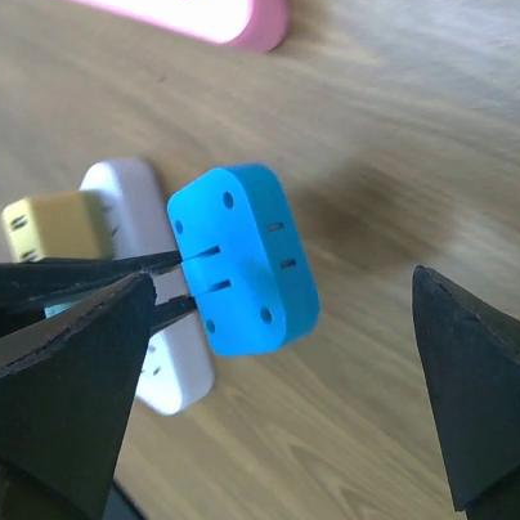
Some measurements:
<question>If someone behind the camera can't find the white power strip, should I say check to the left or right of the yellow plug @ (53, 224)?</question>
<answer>Right</answer>
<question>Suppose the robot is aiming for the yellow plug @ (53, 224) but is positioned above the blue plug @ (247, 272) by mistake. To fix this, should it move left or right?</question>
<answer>Left</answer>
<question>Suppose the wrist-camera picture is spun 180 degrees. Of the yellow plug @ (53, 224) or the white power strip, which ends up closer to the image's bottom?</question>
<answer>The yellow plug</answer>
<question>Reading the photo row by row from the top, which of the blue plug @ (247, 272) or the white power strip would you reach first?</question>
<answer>The blue plug</answer>
